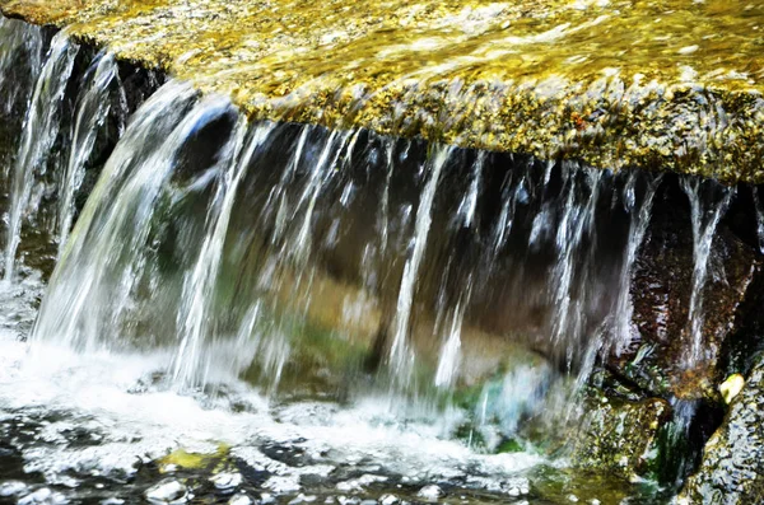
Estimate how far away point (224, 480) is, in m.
3.36
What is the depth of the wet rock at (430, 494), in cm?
331.4
